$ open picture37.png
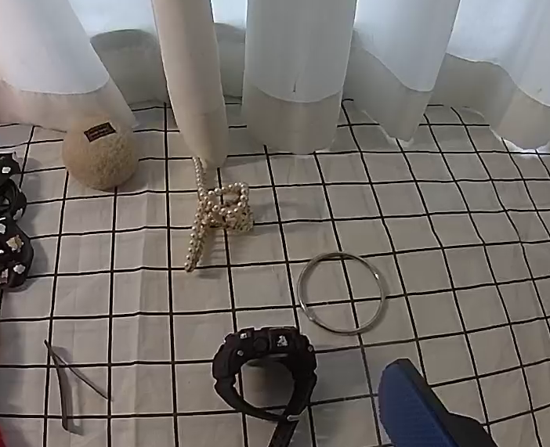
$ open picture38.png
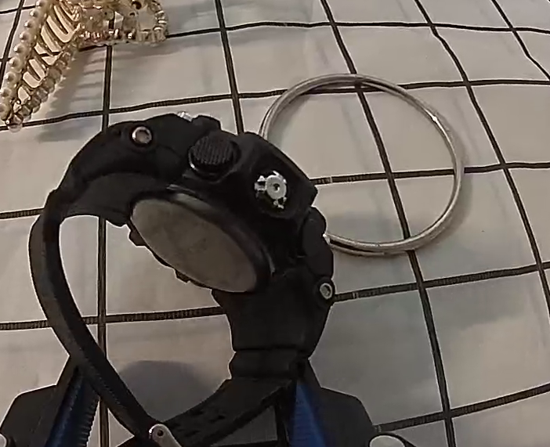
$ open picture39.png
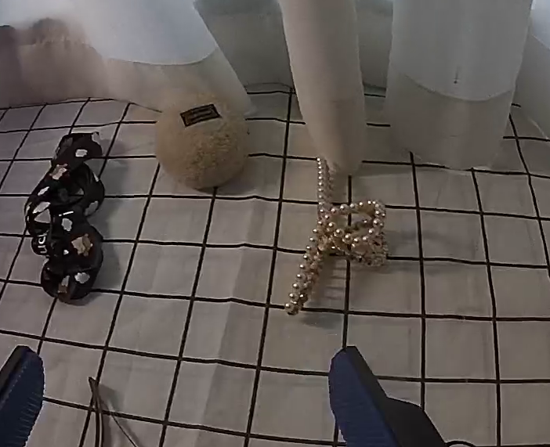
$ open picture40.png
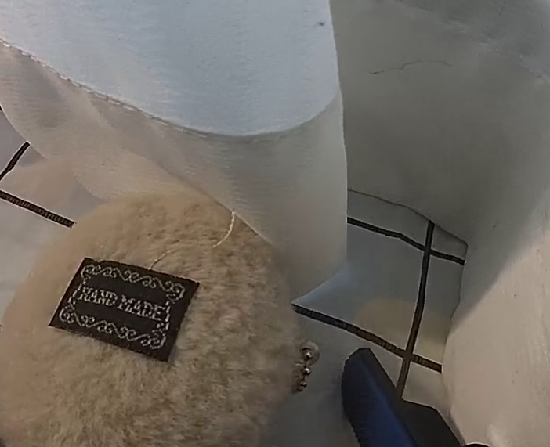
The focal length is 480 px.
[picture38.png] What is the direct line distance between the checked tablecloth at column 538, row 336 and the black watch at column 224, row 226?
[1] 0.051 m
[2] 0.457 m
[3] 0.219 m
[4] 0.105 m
[4] 0.105 m
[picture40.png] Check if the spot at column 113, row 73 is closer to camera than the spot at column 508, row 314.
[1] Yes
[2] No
[1] Yes
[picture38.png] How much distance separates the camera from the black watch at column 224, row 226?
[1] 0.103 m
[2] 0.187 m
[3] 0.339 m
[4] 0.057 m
[1] 0.103 m
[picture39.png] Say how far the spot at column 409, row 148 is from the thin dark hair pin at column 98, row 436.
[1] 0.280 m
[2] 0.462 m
[1] 0.280 m
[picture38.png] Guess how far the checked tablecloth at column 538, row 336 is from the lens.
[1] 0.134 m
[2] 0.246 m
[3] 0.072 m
[1] 0.134 m
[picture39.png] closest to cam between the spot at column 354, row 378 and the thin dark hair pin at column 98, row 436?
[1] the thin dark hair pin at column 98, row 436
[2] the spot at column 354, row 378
[2] the spot at column 354, row 378
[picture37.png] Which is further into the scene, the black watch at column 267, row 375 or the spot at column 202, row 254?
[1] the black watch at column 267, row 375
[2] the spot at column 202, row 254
[2] the spot at column 202, row 254
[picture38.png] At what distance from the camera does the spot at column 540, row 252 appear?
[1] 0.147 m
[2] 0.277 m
[1] 0.147 m
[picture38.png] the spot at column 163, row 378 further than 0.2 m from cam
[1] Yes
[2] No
[2] No
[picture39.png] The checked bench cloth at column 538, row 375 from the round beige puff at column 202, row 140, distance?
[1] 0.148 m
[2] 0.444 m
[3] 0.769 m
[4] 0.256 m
[4] 0.256 m
